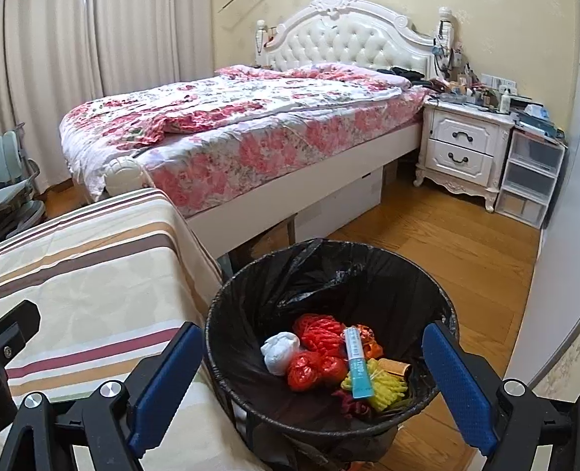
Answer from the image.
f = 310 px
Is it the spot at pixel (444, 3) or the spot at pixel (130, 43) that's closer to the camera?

spot at pixel (444, 3)

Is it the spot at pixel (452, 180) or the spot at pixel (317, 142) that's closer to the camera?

spot at pixel (317, 142)

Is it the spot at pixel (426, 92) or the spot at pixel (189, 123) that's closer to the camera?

spot at pixel (189, 123)

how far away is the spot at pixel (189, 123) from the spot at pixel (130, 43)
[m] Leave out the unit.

2.43

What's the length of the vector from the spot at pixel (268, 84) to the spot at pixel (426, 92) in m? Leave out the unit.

0.93

